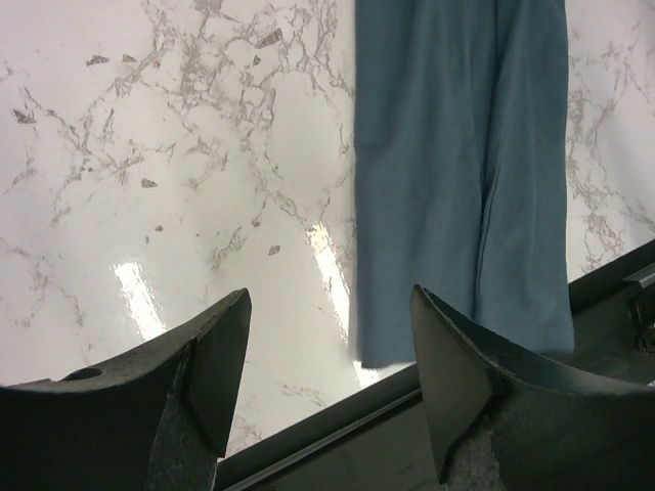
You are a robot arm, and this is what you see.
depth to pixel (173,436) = 78 mm
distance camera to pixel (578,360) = 416 mm
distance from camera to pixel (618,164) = 435 mm
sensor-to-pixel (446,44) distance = 349 mm
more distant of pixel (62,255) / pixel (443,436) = pixel (62,255)
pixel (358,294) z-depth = 336 mm
